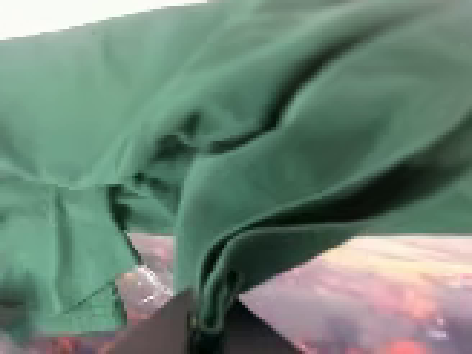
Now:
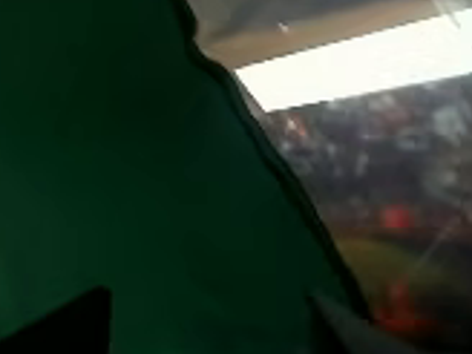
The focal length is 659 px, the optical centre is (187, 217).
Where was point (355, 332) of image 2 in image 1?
on the gripper
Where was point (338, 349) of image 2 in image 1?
on the gripper
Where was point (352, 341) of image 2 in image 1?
on the gripper
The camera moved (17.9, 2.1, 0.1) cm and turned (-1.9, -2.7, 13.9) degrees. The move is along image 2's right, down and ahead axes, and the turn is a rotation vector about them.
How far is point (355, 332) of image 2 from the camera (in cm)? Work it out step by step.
Same point in image 1: it moves with the camera, so can't triangulate
Estimated depth ≈ 13.1 cm
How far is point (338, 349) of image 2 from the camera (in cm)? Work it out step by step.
Same point in image 1: it moves with the camera, so can't triangulate
Estimated depth ≈ 13.1 cm
